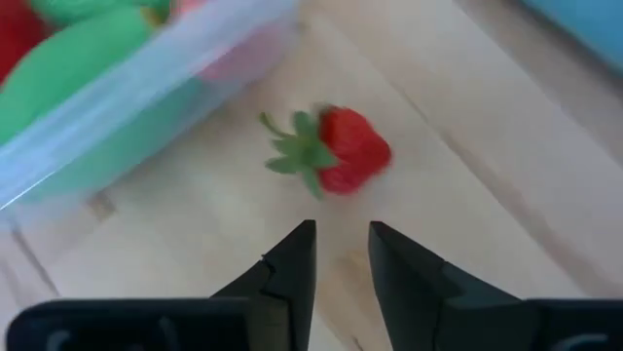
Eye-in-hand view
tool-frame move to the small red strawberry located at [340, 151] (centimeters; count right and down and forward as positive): -0.1, -2.5, 1.7
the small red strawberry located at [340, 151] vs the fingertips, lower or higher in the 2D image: higher
